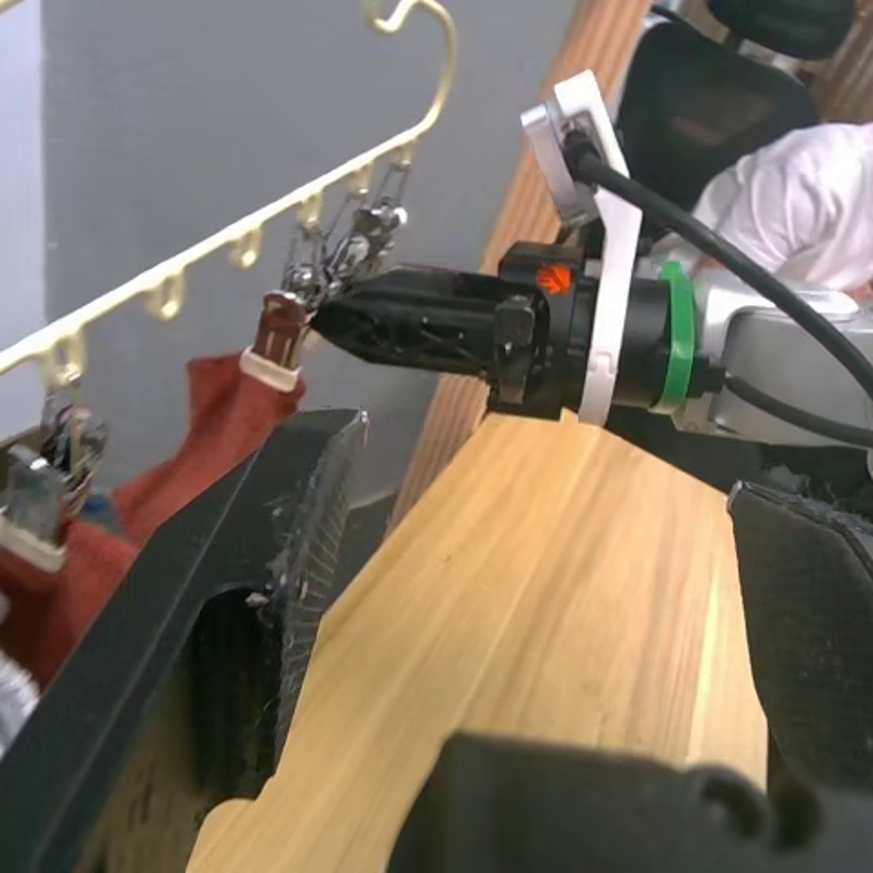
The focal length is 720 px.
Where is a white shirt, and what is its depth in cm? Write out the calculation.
Location: (806, 208)
Endpoints: (779, 140), (859, 284)
Apparent size = √((859 - 779)² + (284 - 140)²) = 165 px
Real size ≈ 24.8 cm
Depth = focal length × real size / apparent size = 720 × 24.8 / 165 = 108.2 cm
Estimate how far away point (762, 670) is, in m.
0.09
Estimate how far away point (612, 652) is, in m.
0.50
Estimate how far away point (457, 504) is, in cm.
60.0
